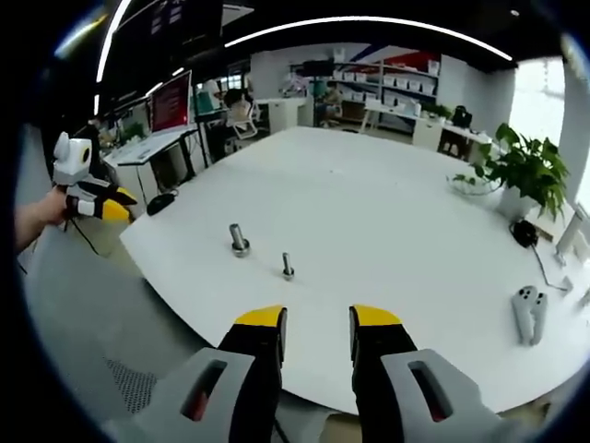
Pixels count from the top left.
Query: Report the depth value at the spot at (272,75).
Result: 4.78 metres
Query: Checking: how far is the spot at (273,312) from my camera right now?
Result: 0.09 metres
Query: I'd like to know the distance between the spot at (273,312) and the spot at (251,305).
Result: 0.22 metres
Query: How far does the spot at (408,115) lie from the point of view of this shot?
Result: 2.33 metres
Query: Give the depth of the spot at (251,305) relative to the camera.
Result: 0.28 metres
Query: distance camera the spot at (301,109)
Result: 3.61 metres
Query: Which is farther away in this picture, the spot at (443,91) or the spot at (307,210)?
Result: The spot at (443,91)
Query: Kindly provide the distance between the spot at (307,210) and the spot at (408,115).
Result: 2.84 metres
